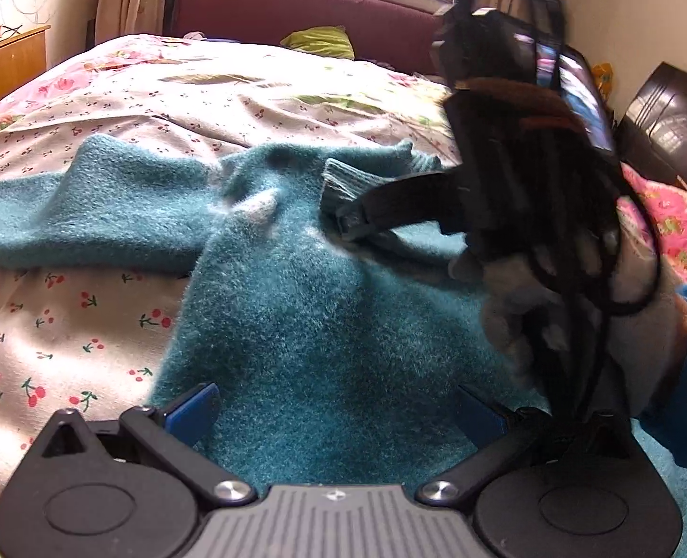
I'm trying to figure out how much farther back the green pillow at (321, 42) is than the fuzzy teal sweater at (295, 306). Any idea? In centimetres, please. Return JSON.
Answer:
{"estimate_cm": 128.3}
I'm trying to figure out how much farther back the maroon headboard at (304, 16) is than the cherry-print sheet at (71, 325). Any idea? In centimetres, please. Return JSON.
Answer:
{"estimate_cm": 136.3}
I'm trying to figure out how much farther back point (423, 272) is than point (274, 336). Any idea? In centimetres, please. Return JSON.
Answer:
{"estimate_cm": 6.3}
